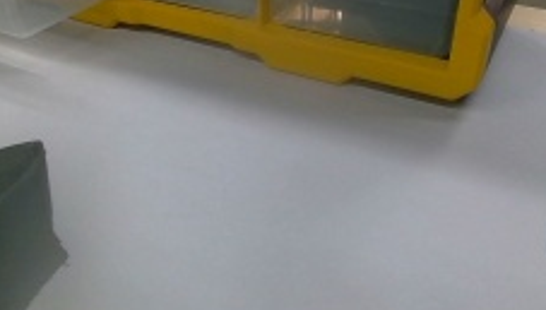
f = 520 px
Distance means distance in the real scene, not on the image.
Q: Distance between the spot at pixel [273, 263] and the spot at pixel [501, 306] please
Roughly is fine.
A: I'd say 3 in.
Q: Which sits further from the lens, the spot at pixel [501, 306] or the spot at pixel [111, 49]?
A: It's the spot at pixel [111, 49].
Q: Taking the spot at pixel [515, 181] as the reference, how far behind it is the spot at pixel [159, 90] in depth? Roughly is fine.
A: About 3 in.
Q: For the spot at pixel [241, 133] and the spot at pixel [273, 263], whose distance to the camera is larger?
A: The spot at pixel [241, 133], by depth.
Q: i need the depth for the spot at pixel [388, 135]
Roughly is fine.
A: Approximately 11 in.
